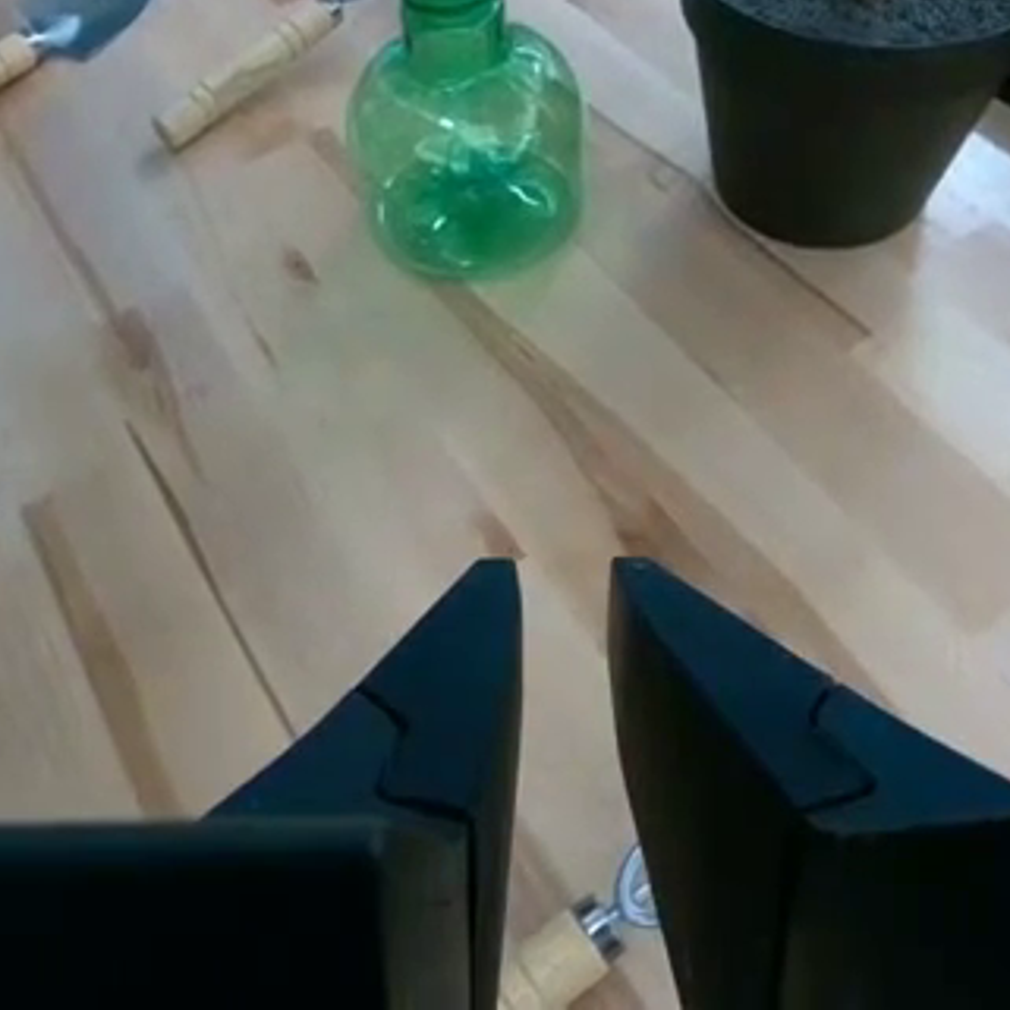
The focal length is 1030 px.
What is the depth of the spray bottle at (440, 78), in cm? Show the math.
Physical size ≈ 7.5 cm
Edge pixels: (360, 78), (574, 78)
Apparent size = 574 − 360 = 214 px
Depth = focal length × physical size / apparent size = 1030 × 7.5 / 214 = 36.1 cm
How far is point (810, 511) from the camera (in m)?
0.315
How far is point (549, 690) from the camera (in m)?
0.290
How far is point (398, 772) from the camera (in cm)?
6.3
